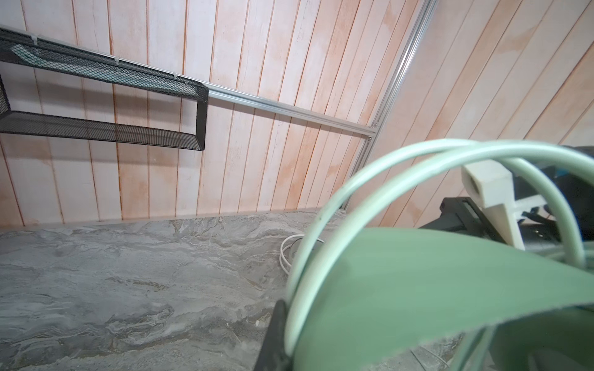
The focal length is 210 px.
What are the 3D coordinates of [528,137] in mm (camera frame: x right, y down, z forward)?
(670, -143, 585)

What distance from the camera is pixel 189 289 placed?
474 millimetres

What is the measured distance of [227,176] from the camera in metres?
0.722

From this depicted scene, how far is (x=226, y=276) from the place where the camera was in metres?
0.531

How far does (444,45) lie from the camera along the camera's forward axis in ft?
2.436

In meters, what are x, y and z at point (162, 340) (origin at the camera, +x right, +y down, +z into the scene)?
(-0.234, 0.254, 0.379)

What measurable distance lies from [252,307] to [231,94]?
513 mm

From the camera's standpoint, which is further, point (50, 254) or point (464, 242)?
point (50, 254)

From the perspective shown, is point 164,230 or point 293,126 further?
point 293,126

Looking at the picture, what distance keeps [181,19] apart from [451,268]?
65.5 centimetres

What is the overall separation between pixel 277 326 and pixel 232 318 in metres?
0.450

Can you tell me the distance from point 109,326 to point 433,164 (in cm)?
53.7

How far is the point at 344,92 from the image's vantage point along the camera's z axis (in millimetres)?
804

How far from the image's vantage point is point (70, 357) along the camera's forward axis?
0.326m

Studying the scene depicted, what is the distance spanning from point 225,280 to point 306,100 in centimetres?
59.9

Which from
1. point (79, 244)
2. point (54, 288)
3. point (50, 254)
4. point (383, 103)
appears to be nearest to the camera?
point (54, 288)

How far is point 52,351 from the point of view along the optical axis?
32.5 cm

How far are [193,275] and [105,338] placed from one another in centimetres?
17.6

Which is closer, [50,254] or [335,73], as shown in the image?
[50,254]

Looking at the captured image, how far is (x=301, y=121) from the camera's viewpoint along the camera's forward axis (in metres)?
0.770

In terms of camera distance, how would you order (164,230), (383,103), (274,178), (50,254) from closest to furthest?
(50,254), (164,230), (274,178), (383,103)

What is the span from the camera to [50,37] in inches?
15.84

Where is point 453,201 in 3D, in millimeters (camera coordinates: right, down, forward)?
(190, 11, 242)
